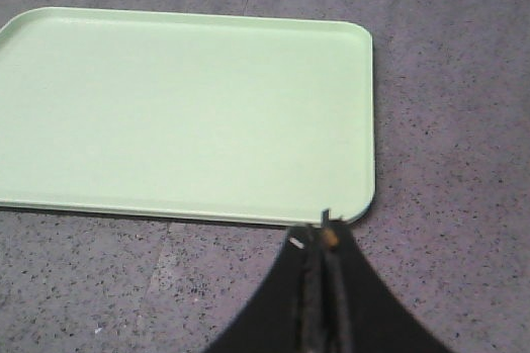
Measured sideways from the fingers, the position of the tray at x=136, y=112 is 15.2 cm to the left.
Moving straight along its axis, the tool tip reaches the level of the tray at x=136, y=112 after 30.1 cm.
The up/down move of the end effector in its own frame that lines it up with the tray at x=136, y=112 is 6.7 cm down.
